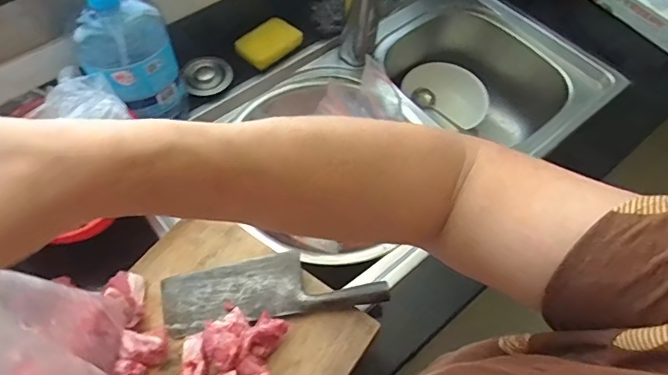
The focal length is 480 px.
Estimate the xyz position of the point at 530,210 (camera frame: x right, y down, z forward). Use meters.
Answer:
(0.104, 0.012, 0.256)

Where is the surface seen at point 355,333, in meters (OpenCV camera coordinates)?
(0.025, 0.168, 0.549)

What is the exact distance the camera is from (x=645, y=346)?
216 mm

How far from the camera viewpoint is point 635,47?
2.879ft

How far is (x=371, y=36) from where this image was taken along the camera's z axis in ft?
2.641

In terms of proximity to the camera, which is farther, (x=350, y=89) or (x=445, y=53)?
(x=445, y=53)

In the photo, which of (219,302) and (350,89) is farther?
(350,89)

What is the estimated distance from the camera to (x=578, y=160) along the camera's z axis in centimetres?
112.3

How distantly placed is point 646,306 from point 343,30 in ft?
2.293

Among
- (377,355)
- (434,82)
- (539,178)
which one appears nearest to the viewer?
(539,178)

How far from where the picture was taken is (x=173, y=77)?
0.673 meters

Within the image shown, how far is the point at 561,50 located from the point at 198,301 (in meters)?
0.748

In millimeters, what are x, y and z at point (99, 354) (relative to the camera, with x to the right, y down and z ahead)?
(-202, 143, 401)

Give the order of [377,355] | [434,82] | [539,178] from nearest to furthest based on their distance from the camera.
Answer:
1. [539,178]
2. [377,355]
3. [434,82]

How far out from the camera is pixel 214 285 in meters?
0.574

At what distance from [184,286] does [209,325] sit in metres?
0.073

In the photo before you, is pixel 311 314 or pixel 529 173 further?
pixel 311 314

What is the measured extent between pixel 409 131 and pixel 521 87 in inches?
30.94

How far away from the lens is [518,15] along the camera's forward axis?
0.893 meters

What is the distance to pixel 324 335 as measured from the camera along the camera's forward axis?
558 millimetres

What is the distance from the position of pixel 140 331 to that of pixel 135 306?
29mm

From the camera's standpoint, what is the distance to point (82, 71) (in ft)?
2.051

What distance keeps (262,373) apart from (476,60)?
757 mm
